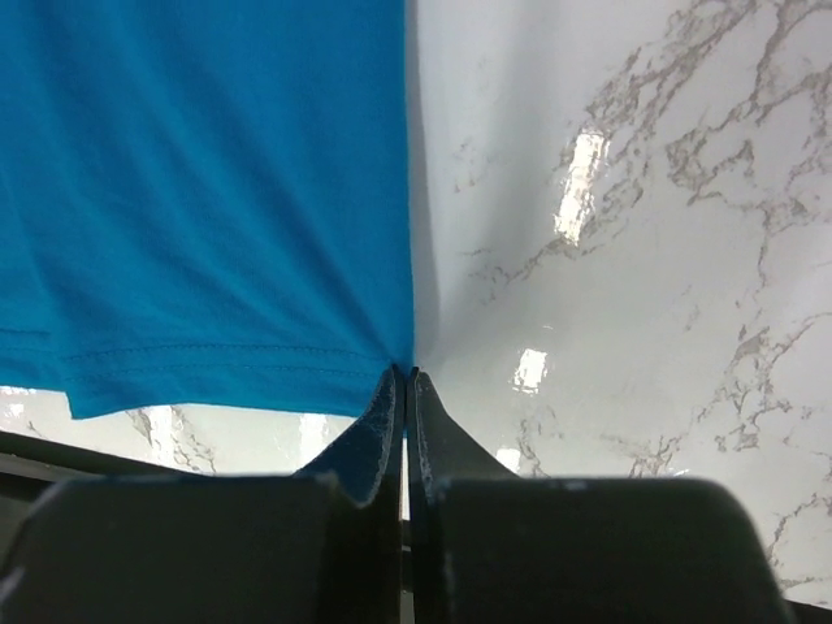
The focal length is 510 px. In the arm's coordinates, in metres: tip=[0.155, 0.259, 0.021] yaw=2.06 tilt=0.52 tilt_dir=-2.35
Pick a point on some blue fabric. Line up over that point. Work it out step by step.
Blue fabric: at (206, 241)
Spot straight below the gripper: (413, 366)
Gap right in the image ≈ -0.062 m
Gap up in the image ≈ 0.039 m
Image right, in the arm's axes = (cos(yaw), sin(yaw)) = (cos(2.06), sin(2.06)) = (-0.470, 0.883)
Image up, in the arm's axes = (-sin(yaw), cos(yaw)) = (-0.883, -0.470)
Move = gap right × image right + gap up × image up = -0.062 × (-0.470, 0.883) + 0.039 × (-0.883, -0.470) = (-0.005, -0.073) m
New position = tip + move = (0.155, 0.259) + (-0.005, -0.073) = (0.150, 0.186) m
Distance to move = √((-0.005)² + (-0.073)²) = 0.073 m
Lined up to begin with (within 0.02 m)? 0.073 ≥ 0.02, so no
